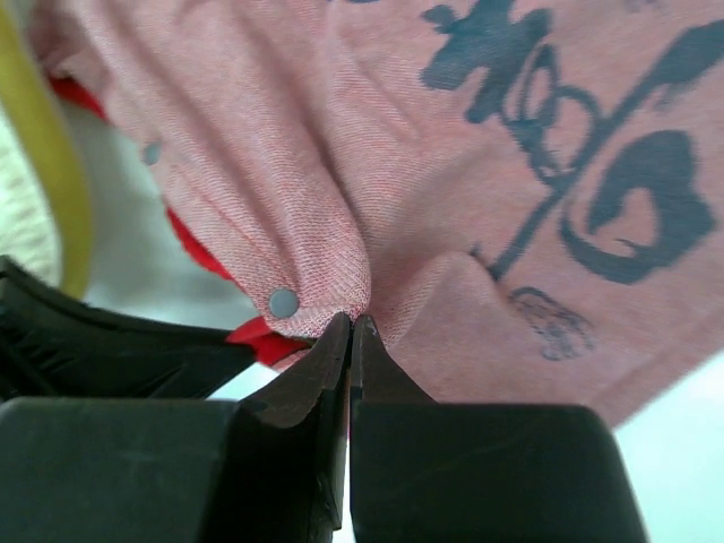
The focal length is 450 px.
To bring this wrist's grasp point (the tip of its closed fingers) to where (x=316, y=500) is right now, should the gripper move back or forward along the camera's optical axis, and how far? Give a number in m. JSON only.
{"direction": "back", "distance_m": 0.085}

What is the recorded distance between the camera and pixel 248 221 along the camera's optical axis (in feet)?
0.675

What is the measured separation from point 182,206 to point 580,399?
0.257 meters

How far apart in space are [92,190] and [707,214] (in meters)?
0.382

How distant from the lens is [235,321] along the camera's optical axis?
29.4cm

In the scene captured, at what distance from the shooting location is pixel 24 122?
0.766 ft

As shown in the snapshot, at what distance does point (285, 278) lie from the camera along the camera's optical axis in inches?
7.77

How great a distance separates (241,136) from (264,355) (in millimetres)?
113

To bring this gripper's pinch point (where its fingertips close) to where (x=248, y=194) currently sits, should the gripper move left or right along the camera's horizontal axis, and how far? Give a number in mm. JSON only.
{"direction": "left", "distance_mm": 54}

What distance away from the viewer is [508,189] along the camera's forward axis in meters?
0.267

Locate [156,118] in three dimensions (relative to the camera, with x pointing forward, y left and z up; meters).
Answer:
(0.230, 0.113, 0.079)

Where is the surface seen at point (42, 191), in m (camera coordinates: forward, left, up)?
(0.232, 0.175, 0.041)

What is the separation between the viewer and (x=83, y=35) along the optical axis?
25.8 centimetres

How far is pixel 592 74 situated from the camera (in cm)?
25.6

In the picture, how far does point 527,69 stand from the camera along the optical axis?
10.06 inches

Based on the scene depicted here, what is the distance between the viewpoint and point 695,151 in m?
0.256

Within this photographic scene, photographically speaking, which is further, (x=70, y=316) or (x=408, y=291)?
(x=408, y=291)

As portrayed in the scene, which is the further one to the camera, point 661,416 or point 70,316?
point 661,416

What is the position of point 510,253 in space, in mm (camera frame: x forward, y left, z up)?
(268, -84, 9)

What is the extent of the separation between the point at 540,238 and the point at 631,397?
4.62 inches

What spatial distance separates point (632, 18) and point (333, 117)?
178mm

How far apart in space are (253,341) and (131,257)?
4.99 inches

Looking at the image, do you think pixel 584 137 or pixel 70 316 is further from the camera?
pixel 584 137

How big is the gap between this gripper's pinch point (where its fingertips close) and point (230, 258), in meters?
0.082

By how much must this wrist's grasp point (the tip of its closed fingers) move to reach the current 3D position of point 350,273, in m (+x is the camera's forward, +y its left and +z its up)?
(0.041, 0.004, 0.017)
